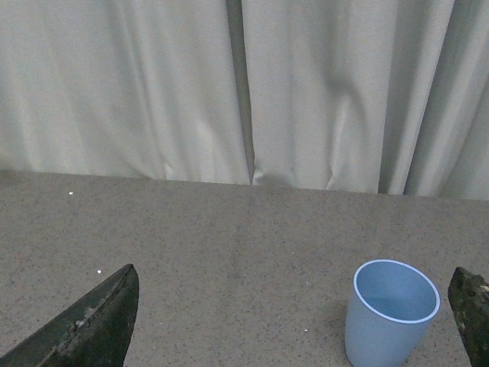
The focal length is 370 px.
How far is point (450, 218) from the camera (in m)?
0.649
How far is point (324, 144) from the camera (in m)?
0.640
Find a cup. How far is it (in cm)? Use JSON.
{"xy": [393, 305], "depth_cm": 38.0}
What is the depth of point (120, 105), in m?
0.602
